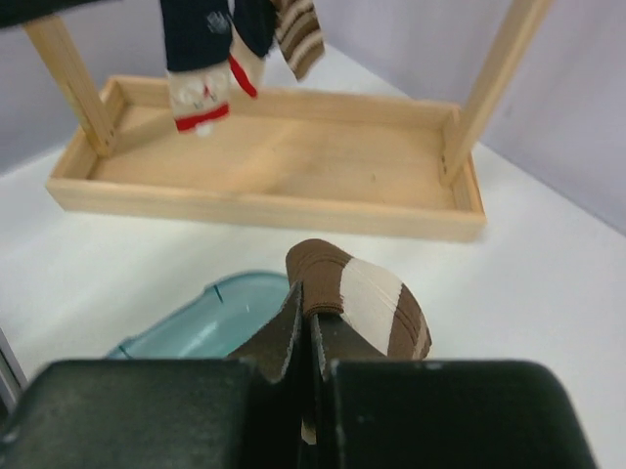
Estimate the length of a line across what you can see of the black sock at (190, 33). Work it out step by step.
True span ≈ 5.6 cm
Edge pixels: (165, 36), (230, 29)
Span in pixels = √((230 - 165)² + (36 - 29)²) = 65 px
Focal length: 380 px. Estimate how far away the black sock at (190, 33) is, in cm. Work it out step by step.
Distance from the camera = focal length × true span / span in pixels = 380 × 5.6 / 65 = 32.7 cm
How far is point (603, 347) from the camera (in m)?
0.46
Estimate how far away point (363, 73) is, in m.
0.73
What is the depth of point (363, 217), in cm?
49.8
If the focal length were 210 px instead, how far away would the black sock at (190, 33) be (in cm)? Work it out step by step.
Distance from the camera = focal length × true span / span in pixels = 210 × 5.6 / 65 = 18.1 cm
